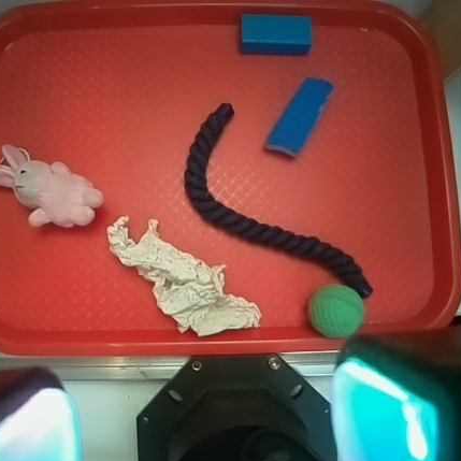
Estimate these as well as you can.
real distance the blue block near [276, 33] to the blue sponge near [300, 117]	0.081m.
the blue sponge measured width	0.027m.
